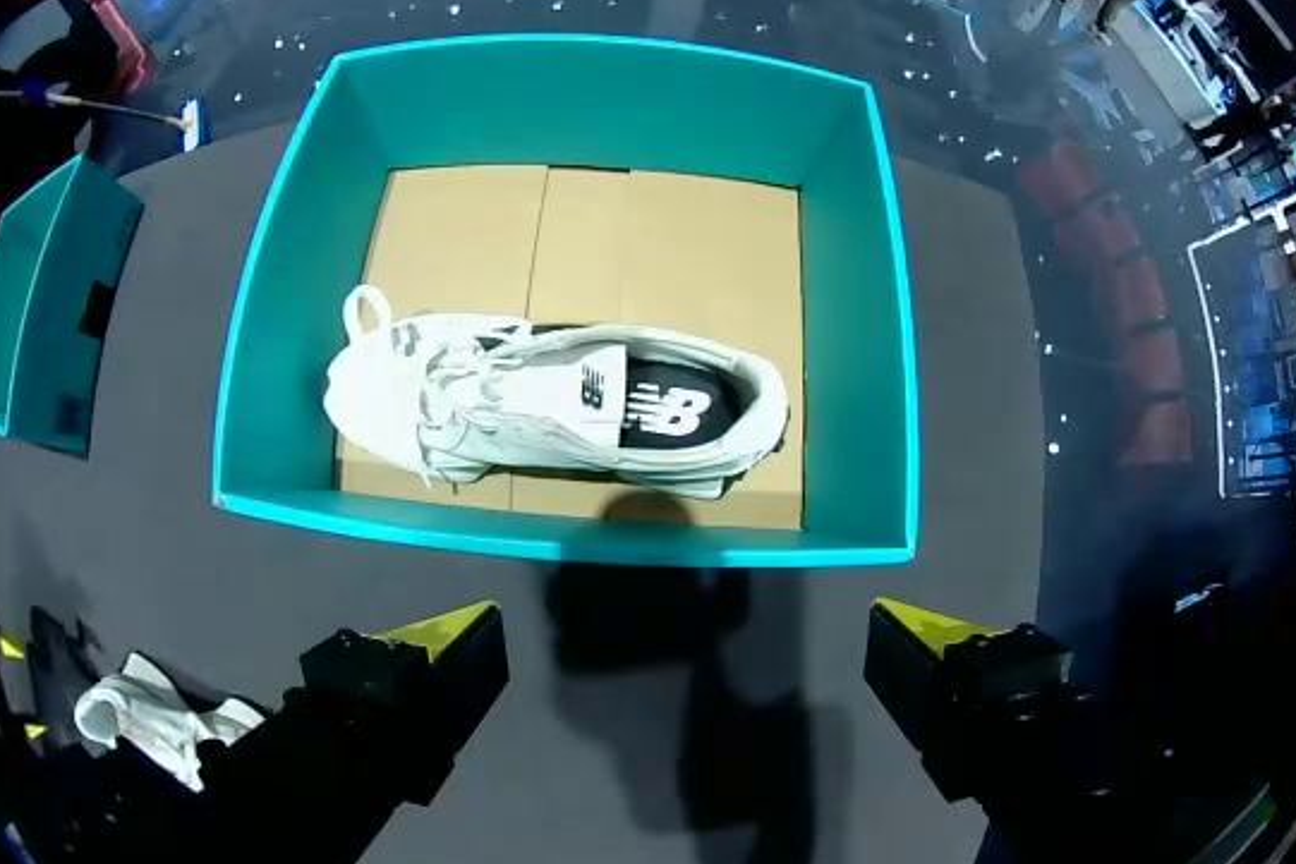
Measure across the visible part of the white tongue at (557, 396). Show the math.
Actual span ≈ 6.4 cm
Endpoints: (501, 396), (624, 396)
Apparent span = 624 − 501 = 123 px
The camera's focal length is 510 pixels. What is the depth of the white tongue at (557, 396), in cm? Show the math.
Depth = focal length × actual span / apparent span = 510 × 6.4 / 123 = 26.5 cm
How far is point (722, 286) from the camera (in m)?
0.374
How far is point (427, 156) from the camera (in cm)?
33.1
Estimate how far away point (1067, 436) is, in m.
0.431
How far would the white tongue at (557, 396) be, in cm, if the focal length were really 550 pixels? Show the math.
Depth = focal length × actual span / apparent span = 550 × 6.4 / 123 = 28.6 cm
